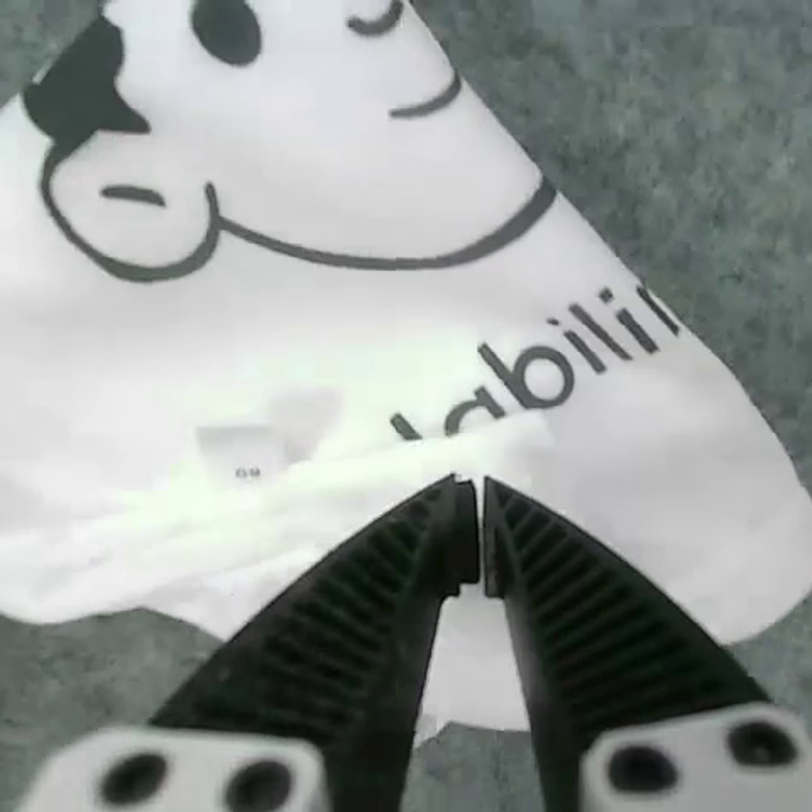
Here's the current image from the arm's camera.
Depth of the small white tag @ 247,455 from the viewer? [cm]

16.0 cm

